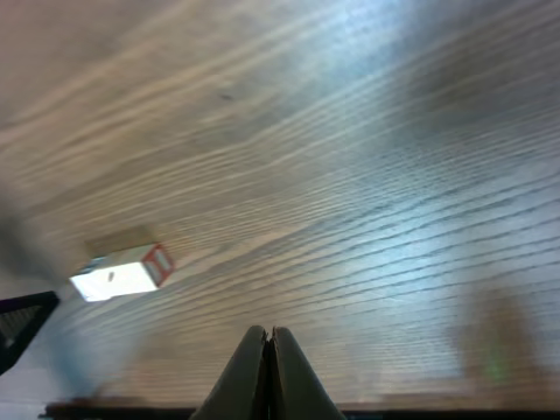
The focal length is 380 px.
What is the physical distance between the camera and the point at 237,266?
0.31m

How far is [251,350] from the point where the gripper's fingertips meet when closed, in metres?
0.02

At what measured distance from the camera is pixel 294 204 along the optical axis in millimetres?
268

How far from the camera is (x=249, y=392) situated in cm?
6.2

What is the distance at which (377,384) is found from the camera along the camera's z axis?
0.33 metres

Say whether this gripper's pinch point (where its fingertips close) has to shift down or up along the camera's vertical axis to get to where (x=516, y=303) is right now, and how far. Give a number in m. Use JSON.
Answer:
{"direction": "down", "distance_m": 0.028}

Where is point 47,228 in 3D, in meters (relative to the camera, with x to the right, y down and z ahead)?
(-0.232, 0.018, 0.368)

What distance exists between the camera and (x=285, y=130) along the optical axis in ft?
0.80

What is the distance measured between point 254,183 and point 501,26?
0.17 m

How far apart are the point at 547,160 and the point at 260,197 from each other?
0.566ft

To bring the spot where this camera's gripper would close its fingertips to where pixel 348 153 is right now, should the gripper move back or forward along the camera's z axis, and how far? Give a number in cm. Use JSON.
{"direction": "forward", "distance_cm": 14.3}

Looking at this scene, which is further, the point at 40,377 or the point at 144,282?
the point at 40,377

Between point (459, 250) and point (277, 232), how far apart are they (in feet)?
0.41

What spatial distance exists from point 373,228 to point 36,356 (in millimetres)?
523

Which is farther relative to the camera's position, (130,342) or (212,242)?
(130,342)

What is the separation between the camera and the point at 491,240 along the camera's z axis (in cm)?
23.8

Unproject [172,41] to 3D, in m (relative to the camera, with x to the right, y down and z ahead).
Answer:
(-0.068, -0.106, 0.235)

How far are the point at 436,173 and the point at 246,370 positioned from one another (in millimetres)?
194

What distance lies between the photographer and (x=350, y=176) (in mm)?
245

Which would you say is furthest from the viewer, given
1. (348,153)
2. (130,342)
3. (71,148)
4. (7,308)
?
(130,342)

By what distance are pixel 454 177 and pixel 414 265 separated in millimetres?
69

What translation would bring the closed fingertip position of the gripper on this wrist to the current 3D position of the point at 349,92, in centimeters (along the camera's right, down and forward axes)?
(4.3, -10.2, 12.4)

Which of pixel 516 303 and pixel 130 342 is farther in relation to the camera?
pixel 130 342

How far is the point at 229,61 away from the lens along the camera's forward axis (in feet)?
0.76

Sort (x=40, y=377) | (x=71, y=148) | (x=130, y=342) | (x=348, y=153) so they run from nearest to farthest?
(x=348, y=153)
(x=71, y=148)
(x=130, y=342)
(x=40, y=377)

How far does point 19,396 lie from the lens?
24.39 inches

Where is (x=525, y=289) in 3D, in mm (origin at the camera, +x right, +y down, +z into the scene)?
(158, 51, 247)
